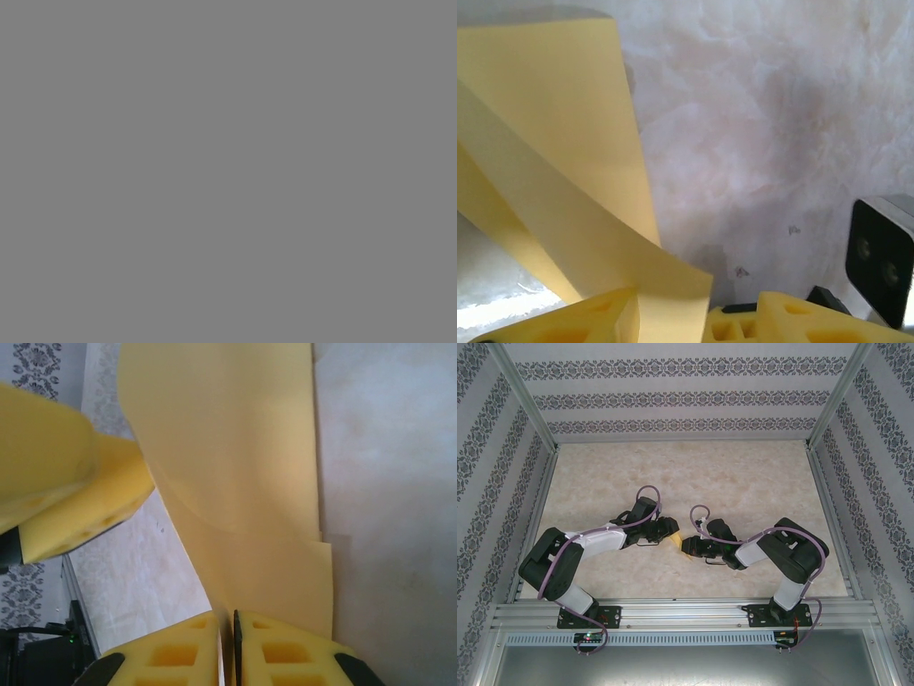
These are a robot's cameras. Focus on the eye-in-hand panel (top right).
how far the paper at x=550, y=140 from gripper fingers 68 mm
